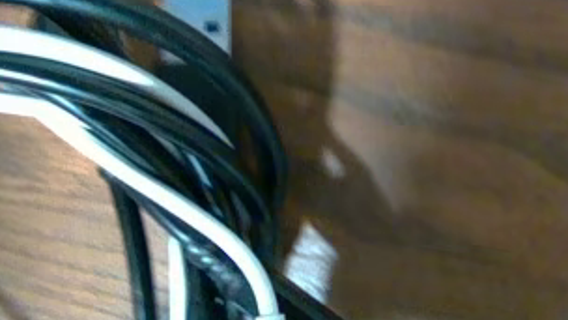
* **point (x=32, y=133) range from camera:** 13.3 cm
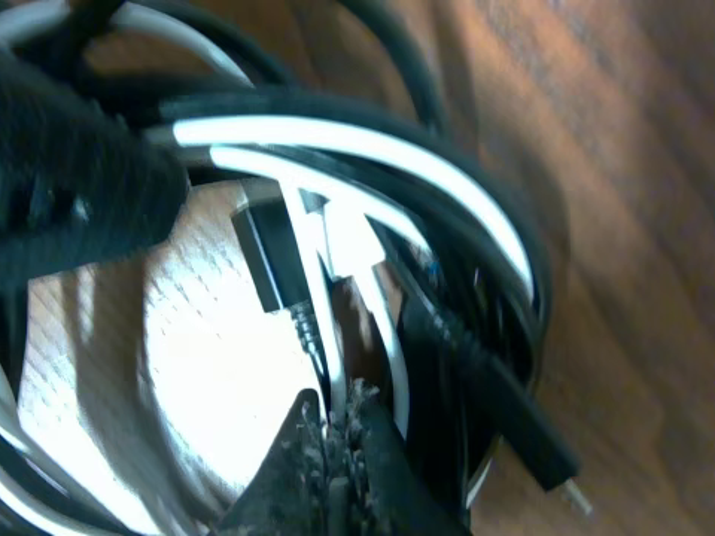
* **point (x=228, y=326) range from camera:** 10.6 cm
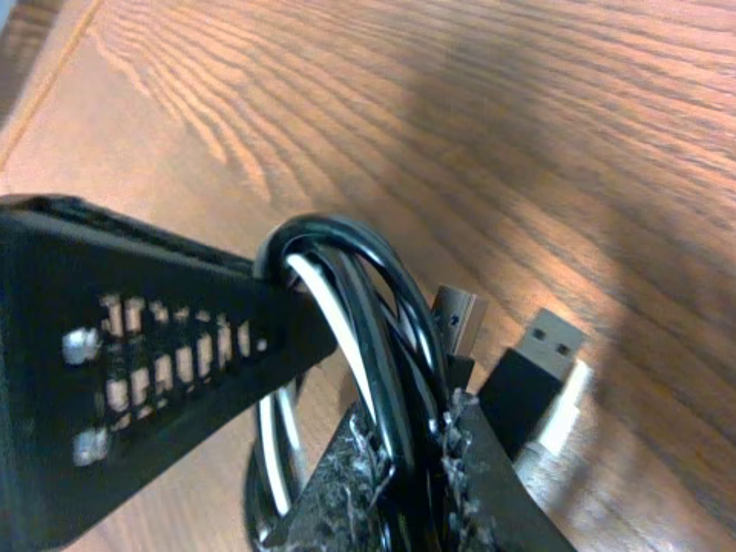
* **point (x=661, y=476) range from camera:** 12.3 cm
